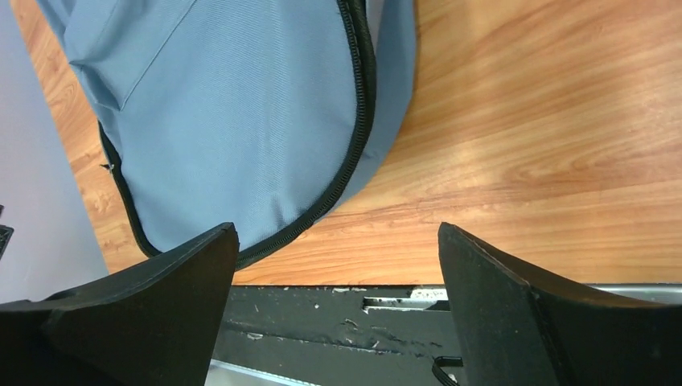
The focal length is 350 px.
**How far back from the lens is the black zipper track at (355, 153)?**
The camera is 18.4 cm from the black zipper track at (355, 153).

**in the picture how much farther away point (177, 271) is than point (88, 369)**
It's 3.1 cm farther away.

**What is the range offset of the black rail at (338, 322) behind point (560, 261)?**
The black rail at (338, 322) sits 12.9 cm further back.

